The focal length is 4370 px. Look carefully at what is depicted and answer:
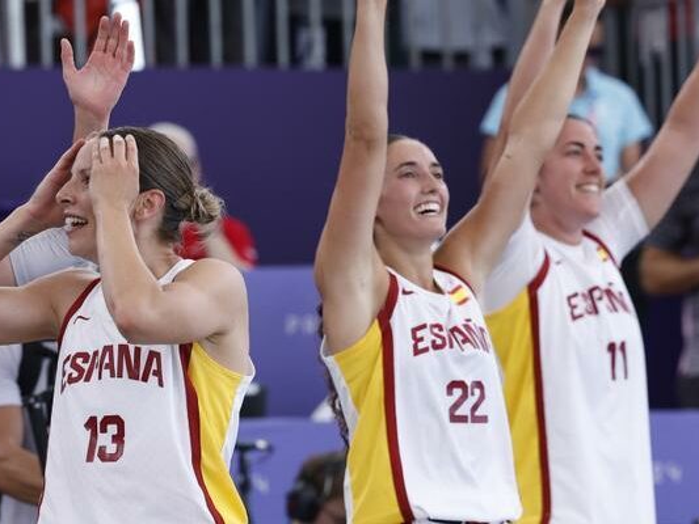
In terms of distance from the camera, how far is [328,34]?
72.4 feet

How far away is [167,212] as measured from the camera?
33.1 ft

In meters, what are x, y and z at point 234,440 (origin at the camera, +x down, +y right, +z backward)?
(0.41, -0.27, -10.11)

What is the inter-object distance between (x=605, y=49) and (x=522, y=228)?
998 centimetres

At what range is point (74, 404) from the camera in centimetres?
976

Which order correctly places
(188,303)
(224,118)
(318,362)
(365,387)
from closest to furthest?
(188,303)
(365,387)
(318,362)
(224,118)

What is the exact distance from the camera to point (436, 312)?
11.5 m

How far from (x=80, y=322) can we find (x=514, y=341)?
2.99m

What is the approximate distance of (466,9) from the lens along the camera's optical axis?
73.1 ft

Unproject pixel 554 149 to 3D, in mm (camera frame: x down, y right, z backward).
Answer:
(-345, 630, -13459)

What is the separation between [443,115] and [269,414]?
14.3 ft

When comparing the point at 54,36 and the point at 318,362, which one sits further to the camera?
the point at 54,36

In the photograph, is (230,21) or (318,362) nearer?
(318,362)

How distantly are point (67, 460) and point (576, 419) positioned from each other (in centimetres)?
301

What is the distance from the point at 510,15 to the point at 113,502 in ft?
42.3

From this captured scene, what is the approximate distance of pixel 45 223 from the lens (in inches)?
406

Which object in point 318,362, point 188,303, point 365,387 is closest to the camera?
point 188,303

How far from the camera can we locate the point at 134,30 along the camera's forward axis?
70.4 feet

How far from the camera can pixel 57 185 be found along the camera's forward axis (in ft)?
33.8

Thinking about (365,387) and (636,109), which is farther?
(636,109)

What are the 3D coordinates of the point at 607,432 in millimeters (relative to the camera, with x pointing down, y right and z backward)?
(493, 744, -12593)

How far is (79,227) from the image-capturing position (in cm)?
1004

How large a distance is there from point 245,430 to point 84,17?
19.7 ft
